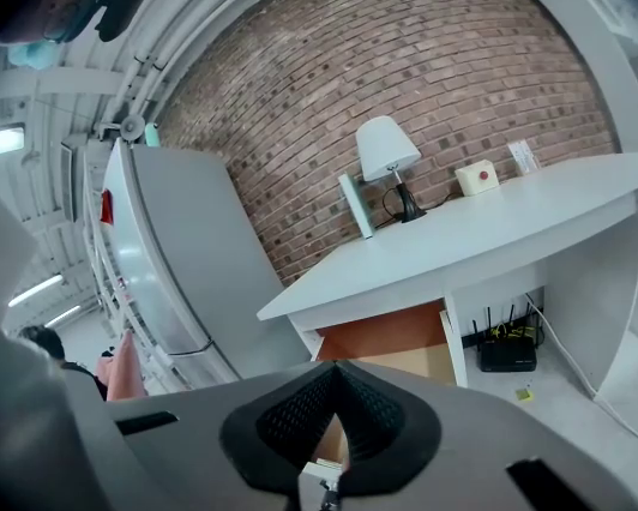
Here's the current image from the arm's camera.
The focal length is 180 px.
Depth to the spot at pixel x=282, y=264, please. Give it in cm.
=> 94.9 cm
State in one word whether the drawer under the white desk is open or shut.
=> Open
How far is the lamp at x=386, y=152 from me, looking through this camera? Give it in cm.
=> 45.7 cm
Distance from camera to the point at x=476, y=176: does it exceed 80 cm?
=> nope
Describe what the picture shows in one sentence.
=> A tilted wide-angle view from a gripper shows a white desk with a lamp and a few small items on it, a black device with antennas below, and a tall grey fridge against a brick wall.
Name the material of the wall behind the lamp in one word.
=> Brick
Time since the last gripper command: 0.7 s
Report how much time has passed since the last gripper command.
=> It has been 0.7 s since the last gripper command.
